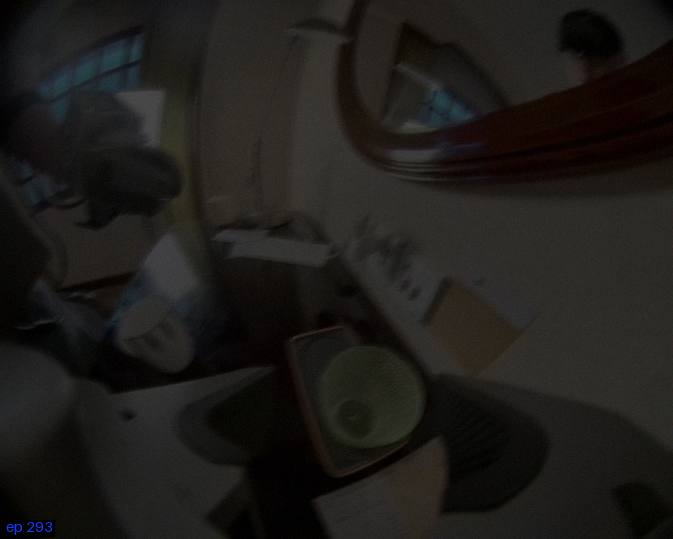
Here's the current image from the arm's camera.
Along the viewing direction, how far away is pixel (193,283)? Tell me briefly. Depth: 0.360 metres.
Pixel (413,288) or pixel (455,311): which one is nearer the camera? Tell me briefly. It's pixel (455,311).
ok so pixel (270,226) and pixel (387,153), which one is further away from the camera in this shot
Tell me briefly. Pixel (270,226) is the more distant one.
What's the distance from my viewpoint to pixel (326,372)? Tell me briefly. Roughly 0.129 metres.
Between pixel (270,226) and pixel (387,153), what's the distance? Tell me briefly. Close to 0.482 metres.
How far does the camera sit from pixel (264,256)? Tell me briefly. Approximately 0.466 metres.
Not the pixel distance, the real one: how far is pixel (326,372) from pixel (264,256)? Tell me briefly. Just about 0.397 metres.
